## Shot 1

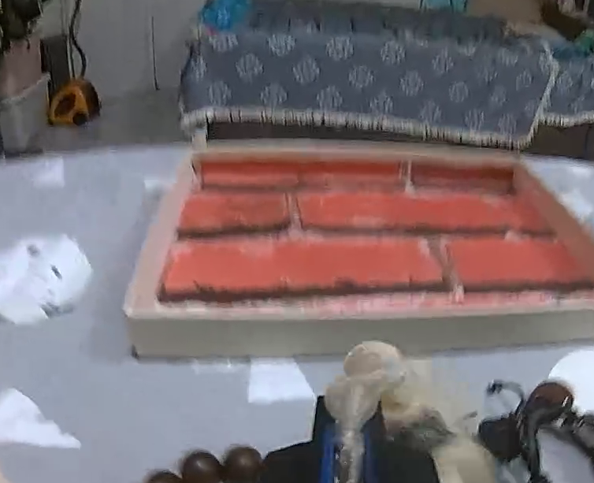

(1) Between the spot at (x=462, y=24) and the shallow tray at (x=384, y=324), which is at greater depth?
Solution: spot at (x=462, y=24)
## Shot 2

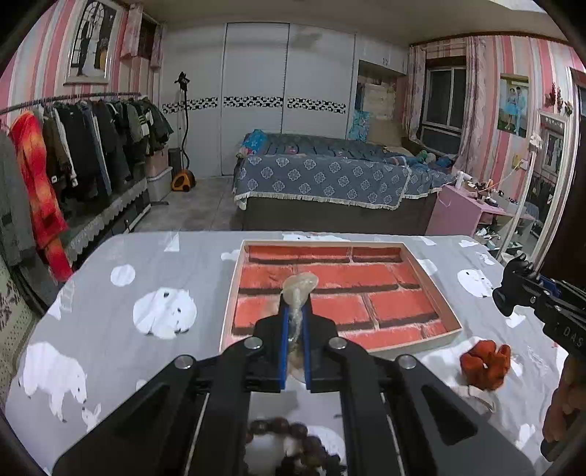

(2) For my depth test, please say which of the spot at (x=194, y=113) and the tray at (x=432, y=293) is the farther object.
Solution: spot at (x=194, y=113)
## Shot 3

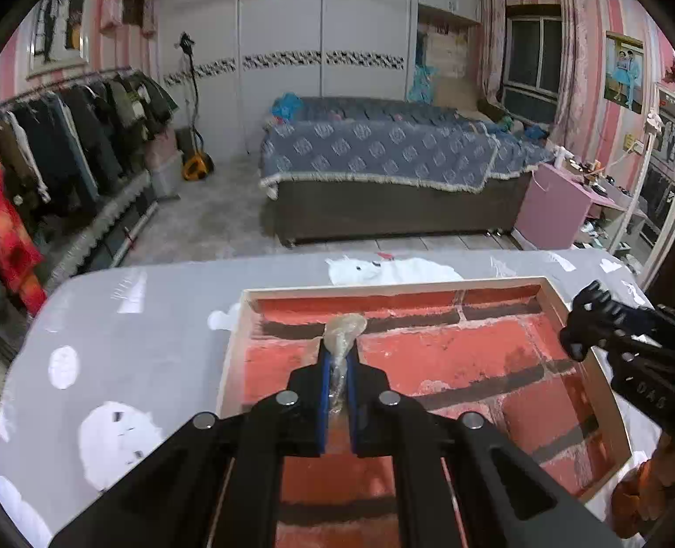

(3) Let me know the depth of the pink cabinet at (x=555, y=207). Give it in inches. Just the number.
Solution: 49.7
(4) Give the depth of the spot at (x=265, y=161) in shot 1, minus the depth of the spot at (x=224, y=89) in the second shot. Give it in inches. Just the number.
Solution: -87.5
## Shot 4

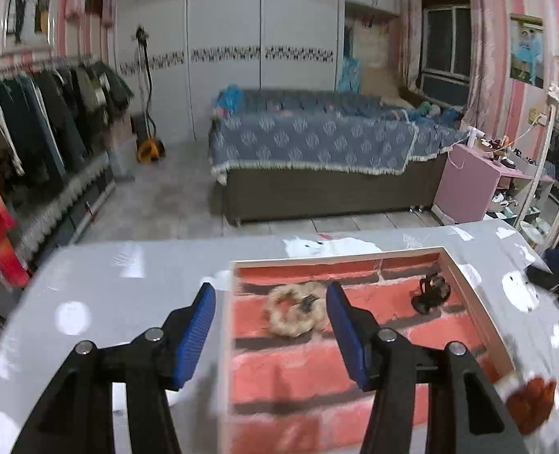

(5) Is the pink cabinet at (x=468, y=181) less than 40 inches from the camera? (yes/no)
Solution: no
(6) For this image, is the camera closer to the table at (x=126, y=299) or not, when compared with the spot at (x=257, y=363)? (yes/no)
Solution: no
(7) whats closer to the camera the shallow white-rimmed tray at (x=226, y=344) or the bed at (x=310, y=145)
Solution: shallow white-rimmed tray
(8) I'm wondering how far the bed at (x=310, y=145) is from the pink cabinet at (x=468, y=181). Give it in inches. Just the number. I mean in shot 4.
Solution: 47.7
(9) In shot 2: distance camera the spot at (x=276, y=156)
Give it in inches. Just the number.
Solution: 56.7
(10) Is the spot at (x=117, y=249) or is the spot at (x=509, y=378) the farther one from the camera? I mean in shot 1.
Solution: spot at (x=117, y=249)
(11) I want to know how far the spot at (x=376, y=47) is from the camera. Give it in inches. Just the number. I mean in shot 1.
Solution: 58.8
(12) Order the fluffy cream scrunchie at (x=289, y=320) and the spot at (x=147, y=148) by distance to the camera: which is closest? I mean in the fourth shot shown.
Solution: fluffy cream scrunchie at (x=289, y=320)
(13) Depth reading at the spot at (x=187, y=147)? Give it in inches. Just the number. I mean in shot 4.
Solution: 119.9
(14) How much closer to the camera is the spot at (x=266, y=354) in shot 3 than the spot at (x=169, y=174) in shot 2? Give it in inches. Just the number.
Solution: 98.5
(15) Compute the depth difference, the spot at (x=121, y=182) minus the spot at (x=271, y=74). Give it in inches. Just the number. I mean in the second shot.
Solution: -41.9
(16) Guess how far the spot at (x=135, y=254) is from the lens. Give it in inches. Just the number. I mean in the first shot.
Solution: 14.3
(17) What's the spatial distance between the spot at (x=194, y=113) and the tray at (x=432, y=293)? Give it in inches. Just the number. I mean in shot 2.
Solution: 142.8
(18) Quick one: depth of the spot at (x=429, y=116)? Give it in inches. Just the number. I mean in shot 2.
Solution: 107.1
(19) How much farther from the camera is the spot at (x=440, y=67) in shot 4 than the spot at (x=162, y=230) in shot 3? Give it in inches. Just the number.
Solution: 18.6
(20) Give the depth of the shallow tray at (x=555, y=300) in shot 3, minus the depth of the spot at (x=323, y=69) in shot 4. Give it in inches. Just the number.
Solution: -104.0
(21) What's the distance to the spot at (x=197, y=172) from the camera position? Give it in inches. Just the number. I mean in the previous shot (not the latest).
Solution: 97.7
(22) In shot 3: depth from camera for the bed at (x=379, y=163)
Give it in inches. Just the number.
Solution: 50.4
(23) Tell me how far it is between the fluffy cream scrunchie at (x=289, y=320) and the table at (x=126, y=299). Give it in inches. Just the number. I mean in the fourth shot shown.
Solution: 8.8
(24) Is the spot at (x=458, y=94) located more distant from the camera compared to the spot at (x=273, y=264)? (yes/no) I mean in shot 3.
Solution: yes
